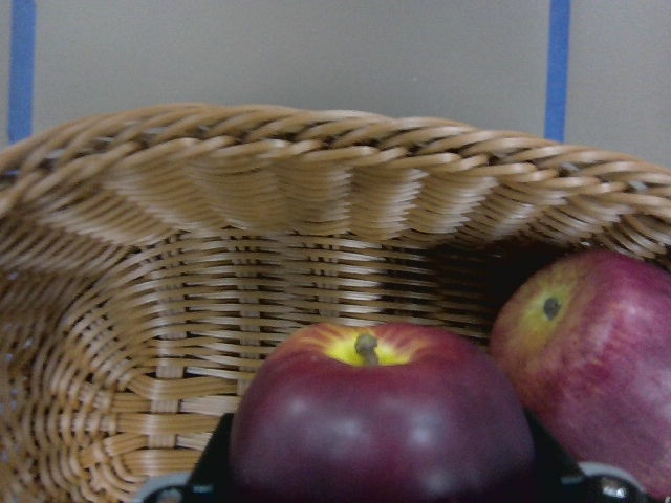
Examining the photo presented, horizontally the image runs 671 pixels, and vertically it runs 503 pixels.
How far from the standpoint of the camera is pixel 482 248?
7.82 inches

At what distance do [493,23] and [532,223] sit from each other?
107 millimetres

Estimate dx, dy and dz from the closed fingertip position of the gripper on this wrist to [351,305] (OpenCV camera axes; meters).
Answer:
(-0.006, -0.035, 0.041)

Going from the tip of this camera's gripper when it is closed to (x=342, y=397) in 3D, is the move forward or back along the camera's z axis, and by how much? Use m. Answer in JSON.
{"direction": "back", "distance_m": 0.026}

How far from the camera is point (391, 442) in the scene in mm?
128

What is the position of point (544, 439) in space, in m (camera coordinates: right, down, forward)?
(0.054, 0.049, 0.127)

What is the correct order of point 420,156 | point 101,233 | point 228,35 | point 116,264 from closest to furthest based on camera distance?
1. point 420,156
2. point 101,233
3. point 116,264
4. point 228,35

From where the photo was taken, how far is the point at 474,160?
14.4 centimetres

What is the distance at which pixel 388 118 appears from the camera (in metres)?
0.14

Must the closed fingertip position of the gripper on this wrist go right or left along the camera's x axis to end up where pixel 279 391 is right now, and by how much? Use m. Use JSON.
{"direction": "left", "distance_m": 0.028}

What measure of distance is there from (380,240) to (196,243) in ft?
0.24

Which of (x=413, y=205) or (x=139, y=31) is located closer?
(x=413, y=205)

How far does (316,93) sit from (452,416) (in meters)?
0.15

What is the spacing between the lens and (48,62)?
20.7cm

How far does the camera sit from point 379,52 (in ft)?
0.72

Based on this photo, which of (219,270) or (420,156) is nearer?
(420,156)

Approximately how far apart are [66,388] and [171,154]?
115 millimetres

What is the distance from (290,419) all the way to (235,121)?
0.09m

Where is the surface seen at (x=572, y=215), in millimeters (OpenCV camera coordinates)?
(80, -12, 166)

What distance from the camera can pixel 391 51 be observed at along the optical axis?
0.22 m

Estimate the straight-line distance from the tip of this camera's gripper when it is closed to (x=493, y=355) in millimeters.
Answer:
50

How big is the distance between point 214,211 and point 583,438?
0.14 m

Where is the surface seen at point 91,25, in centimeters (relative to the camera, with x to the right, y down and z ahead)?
(-10.6, -9.7, 20.9)

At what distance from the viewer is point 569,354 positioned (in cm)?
15.0

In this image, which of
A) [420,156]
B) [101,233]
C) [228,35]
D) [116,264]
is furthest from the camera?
[228,35]

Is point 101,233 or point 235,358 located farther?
point 235,358

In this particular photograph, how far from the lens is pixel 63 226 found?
0.519 ft
